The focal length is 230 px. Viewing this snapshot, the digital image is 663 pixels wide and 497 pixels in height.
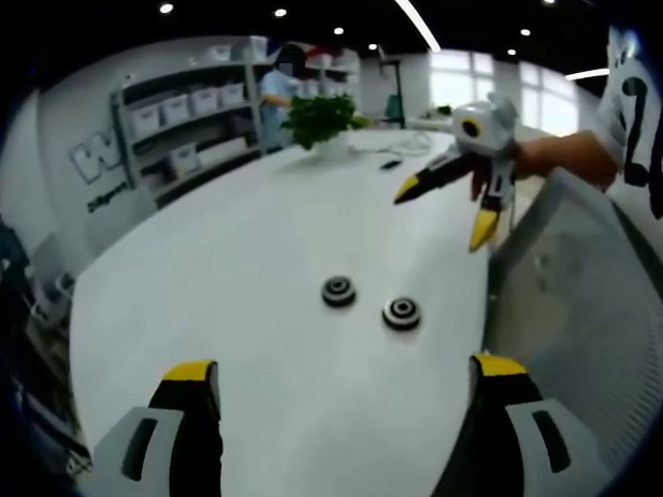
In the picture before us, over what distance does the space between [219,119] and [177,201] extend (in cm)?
199.2

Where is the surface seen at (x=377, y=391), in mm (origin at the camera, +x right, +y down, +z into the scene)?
(43, 135, 183)

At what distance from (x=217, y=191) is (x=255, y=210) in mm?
392

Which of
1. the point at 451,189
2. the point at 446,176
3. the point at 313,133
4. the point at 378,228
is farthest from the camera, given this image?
the point at 313,133

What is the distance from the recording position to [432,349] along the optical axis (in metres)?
0.208

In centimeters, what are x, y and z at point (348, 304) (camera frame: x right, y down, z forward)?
(2.1, 7.0, 28.1)

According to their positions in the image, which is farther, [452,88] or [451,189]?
[452,88]

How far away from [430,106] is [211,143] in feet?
13.106

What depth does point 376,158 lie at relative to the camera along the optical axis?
0.879 metres

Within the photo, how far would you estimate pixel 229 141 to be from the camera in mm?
2224

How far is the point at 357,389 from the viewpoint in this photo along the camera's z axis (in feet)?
0.617

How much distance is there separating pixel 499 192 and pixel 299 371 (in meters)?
0.301

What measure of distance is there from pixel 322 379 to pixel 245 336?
0.115m

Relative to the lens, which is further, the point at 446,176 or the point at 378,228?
the point at 378,228

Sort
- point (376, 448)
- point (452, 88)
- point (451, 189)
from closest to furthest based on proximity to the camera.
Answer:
point (376, 448), point (451, 189), point (452, 88)

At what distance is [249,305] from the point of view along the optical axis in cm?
30.0

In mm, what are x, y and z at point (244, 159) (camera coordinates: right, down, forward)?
(-1107, -1134, 2600)

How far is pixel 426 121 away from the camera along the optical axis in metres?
2.885

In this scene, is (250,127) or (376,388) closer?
(376,388)

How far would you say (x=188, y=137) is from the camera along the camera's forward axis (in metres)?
2.005

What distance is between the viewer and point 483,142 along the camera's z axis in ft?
0.661

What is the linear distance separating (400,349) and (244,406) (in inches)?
6.89

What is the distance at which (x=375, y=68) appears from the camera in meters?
3.639
